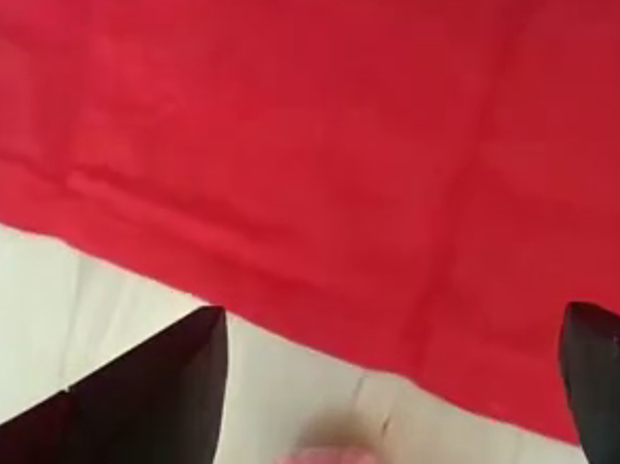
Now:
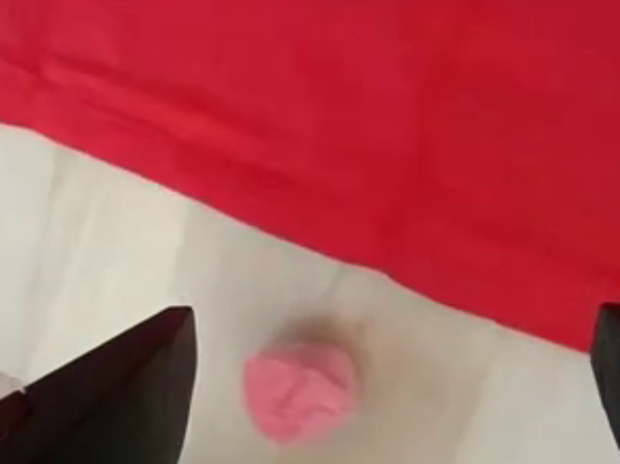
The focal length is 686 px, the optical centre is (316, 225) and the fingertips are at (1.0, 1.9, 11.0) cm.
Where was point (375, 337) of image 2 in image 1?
[400, 443]
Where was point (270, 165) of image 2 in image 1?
[291, 273]
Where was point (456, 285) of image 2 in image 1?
[478, 390]
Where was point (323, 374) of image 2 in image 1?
out of view
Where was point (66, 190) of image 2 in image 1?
[90, 297]
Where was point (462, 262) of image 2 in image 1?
[484, 369]
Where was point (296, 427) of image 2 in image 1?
out of view
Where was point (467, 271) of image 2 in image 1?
[489, 377]
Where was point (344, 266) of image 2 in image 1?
[367, 372]
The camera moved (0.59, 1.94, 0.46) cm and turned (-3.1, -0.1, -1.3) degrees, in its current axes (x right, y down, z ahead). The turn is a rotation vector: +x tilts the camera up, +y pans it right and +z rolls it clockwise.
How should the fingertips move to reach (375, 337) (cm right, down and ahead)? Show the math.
Same point in image 1: (400, 443)
Lens distortion: small
Without the rotation = (400, 443) rotated by (3.1, 0.1, 1.3) degrees = (395, 405)
Shift in y = 405 − 337 = 68 px
Pixels from centre = 405 − 225 = 180 px
Depth = (focal length × move down − pixels from centre × move ahead) ÷ shift = (686 × 1.94 − 180 × 0.46) ÷ 68 = (1330.84 − 82.8) ÷ 68 = 1248.04 ÷ 68 = 18.4 cm
Right of the camera = (x − centre x) × depth ÷ focal length = (375 − 316) × 18.4 ÷ 686 = 1.6 cm
Down from the camera = (y − centre y) × depth ÷ focal length = (337 − 225) × 18.4 ÷ 686 = 3.0 cm
Offset = (right, down, depth) − fingertips = (1.6, 3.0, 18.4) − (1.0, 1.9, 11.0) = (0.6, 1.1, 7.4) cm
Between the fingers? no
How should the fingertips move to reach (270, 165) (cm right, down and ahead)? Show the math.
Same point in image 1: (291, 273)
Lens distortion: small
Without the rotation = (291, 273) rotated by (3.1, 0.1, 1.3) degrees = (292, 235)
Shift in y = 235 − 165 = 70 px
Pixels from centre = 235 − 225 = 10 px
Depth = (focal length × move down − pixels from centre × move ahead) ÷ shift = (686 × 1.94 − 10 × 0.46) ÷ 70 = (1330.84 − 4.6) ÷ 70 = 1326.24 ÷ 70 = 18.9 cm
Right of the camera = (x − centre x) × depth ÷ focal length = (270 − 316) × 18.9 ÷ 686 = -1.3 cm
Down from the camera = (y − centre y) × depth ÷ focal length = (165 − 225) × 18.9 ÷ 686 = -1.7 cm
Offset = (right, down, depth) − fingertips = (-1.3, -1.7, 18.9) − (1.0, 1.9, 11.0) = (-2.3, -3.6, 7.9) cm
Between the fingers? no
